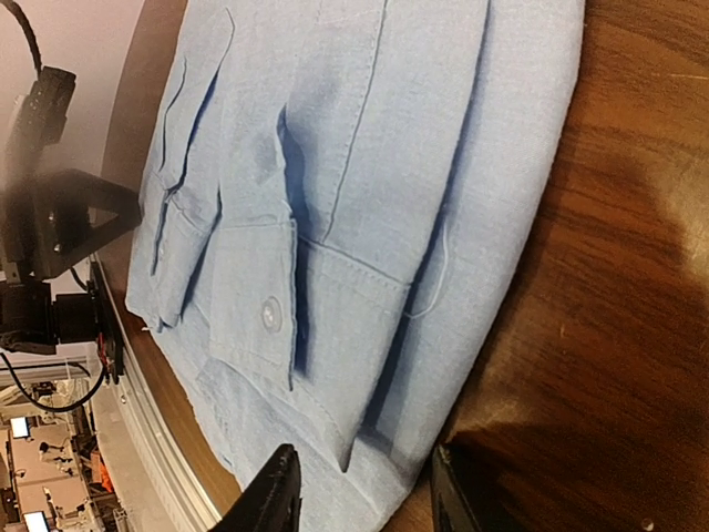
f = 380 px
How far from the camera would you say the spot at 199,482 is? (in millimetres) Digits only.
216
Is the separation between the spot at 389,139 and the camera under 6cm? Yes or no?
No
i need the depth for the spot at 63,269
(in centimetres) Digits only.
20.0
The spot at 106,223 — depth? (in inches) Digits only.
8.6
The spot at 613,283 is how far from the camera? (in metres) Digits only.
0.066
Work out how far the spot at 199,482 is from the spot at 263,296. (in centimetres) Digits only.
18.7
